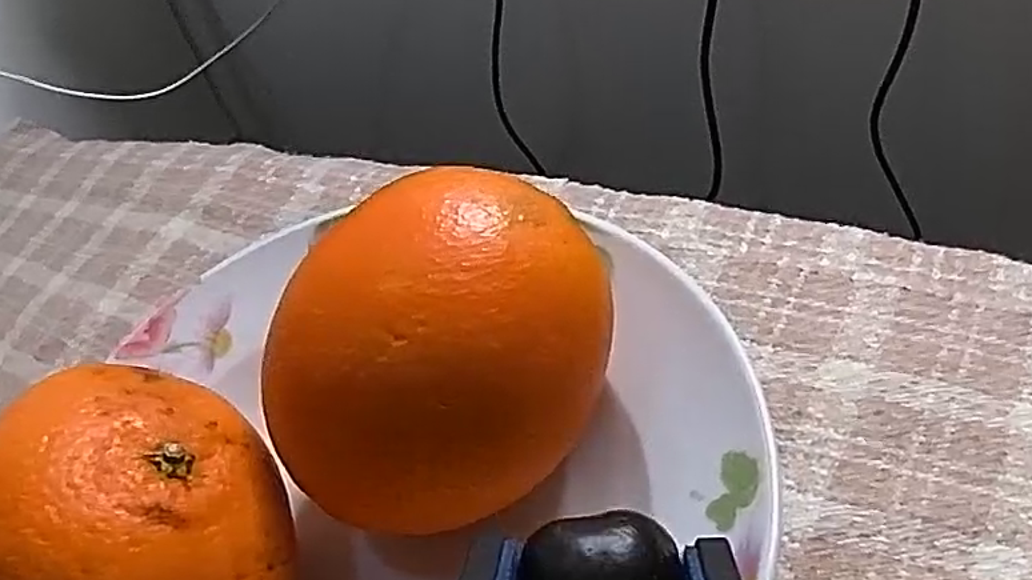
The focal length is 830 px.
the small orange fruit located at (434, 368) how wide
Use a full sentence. The small orange fruit located at (434, 368) is roughly 7.3 cm across.
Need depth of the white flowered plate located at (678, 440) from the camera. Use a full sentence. The depth of the white flowered plate located at (678, 440) is 15.9 cm.
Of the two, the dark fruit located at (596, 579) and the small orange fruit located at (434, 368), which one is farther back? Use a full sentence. Depth comparison of the dark fruit located at (596, 579) and the small orange fruit located at (434, 368): the farther is the small orange fruit.
